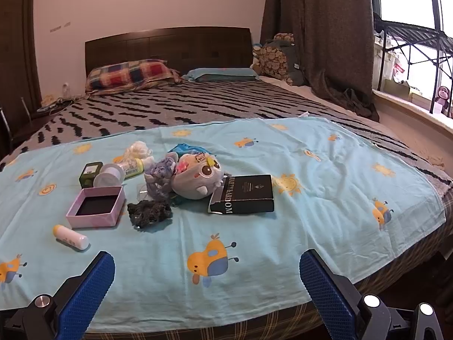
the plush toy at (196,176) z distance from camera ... 30.4 cm
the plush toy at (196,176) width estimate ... 6.6 cm
